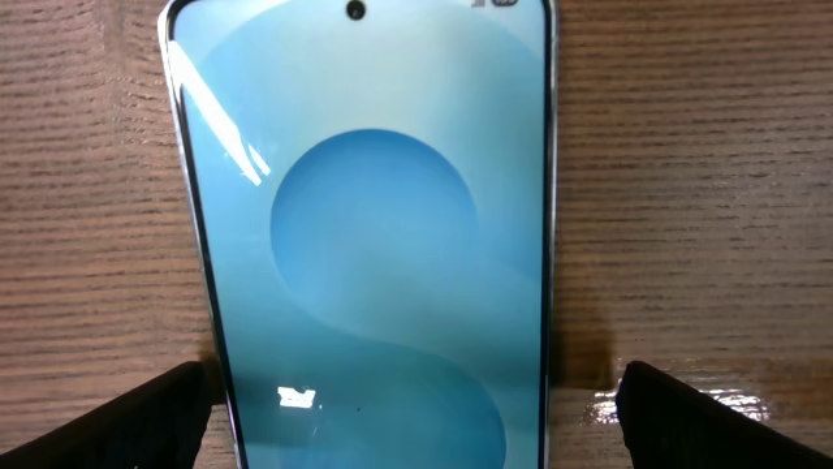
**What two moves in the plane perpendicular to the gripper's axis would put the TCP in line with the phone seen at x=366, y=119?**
0.4in left, then 2.2in up

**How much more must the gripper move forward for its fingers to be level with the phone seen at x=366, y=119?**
~0.6in

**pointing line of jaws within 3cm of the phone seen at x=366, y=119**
No

